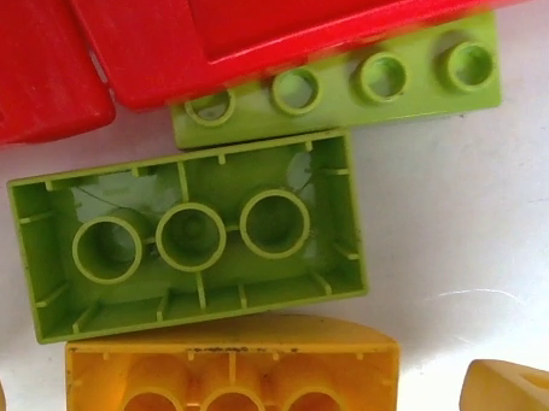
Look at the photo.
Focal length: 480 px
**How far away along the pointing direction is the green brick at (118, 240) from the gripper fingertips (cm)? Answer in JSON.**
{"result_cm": 1.9}

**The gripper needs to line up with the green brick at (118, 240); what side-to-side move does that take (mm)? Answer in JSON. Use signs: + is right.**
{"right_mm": -24}

